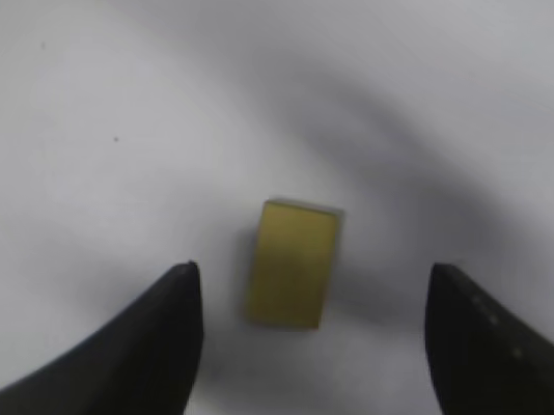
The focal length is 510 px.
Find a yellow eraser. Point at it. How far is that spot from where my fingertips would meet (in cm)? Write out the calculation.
Where the fingertips would meet: at (313, 314), depth ≈ 12.0 cm
Yellow eraser: at (298, 233), depth ≈ 13.9 cm
Forward = object depth - fingertip depth = 13.9 - 12.0 = 1.9 cm
Right of the fingertips ≈ -0.4 cm
Down from the fingertips ≈ -1.6 cm
Distance = √(forward² + right² + down²) = √(1.9² + (-0.4)² + (-1.6)²) = 2.5 cm
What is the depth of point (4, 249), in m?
0.146
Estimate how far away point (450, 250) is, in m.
0.151
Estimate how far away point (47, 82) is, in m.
0.147
